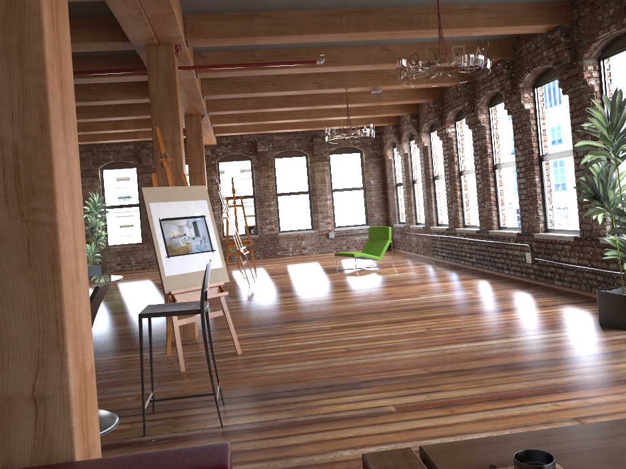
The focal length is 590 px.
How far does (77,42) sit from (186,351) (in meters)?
3.30

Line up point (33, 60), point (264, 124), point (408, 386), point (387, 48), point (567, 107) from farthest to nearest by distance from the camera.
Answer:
point (264, 124) → point (387, 48) → point (567, 107) → point (408, 386) → point (33, 60)

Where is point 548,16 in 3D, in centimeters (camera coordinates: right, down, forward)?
(266, -246, 654)

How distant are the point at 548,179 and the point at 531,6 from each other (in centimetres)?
238

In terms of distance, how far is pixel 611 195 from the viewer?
546 centimetres

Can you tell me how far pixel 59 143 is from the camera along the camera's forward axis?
5.92 ft

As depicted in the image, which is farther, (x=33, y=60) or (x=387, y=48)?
(x=387, y=48)

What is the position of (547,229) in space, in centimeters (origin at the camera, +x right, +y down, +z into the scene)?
(318, -7, 799)

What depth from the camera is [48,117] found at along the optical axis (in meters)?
1.74

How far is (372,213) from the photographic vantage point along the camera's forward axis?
1581cm

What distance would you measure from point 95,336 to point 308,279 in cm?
458

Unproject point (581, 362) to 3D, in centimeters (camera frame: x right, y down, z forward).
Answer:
(194, 93, 431)

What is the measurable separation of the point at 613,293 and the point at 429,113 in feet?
21.1

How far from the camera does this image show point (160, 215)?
519 centimetres

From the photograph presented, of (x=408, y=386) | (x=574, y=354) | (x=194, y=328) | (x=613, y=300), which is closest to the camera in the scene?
(x=408, y=386)

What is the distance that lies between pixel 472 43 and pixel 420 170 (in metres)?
8.72

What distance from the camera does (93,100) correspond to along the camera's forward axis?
28.7 feet

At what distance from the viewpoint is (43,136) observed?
174 cm

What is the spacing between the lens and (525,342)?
499 cm

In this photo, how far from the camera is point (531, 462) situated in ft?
5.11

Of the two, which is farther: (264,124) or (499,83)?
(264,124)

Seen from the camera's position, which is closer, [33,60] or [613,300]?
[33,60]

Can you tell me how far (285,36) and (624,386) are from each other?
4.53m
